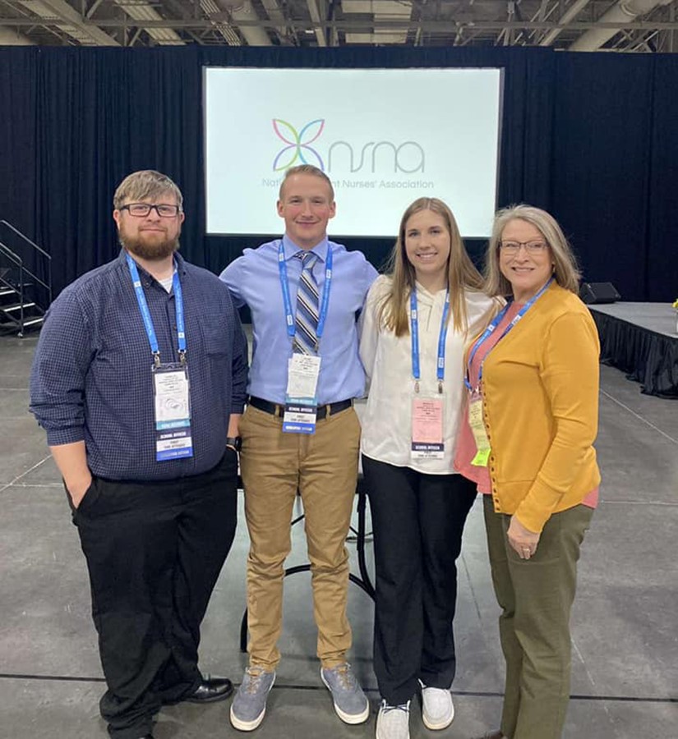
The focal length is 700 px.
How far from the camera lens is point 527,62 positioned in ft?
30.5

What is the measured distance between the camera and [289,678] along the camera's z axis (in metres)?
2.08

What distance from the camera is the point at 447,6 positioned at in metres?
10.0

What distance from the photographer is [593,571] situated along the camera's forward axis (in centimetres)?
286

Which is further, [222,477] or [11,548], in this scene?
[11,548]

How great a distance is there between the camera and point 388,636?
1786mm

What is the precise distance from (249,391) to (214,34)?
38.7 feet

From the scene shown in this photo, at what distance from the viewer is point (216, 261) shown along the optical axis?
10.3 meters

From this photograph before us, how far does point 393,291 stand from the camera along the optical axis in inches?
69.0

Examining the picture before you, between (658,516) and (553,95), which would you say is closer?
(658,516)

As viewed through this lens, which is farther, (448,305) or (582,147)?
(582,147)

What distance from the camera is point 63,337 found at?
5.03 feet

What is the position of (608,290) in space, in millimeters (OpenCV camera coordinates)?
(3474, -1022, 9023)

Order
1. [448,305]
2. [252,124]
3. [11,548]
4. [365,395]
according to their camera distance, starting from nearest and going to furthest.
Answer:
[448,305] < [365,395] < [11,548] < [252,124]

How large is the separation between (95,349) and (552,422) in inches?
39.6

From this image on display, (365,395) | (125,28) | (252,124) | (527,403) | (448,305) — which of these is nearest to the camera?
(527,403)

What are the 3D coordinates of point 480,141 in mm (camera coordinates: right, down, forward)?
(1713, -2764, 8484)

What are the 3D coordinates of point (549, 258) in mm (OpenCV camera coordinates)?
(451, -239, 1500)

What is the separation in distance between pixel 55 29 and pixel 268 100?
5410mm

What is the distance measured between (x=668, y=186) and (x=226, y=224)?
6.26 meters

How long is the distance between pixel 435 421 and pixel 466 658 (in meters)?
0.97

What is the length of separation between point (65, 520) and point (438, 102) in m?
7.05

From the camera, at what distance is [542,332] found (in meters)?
1.42
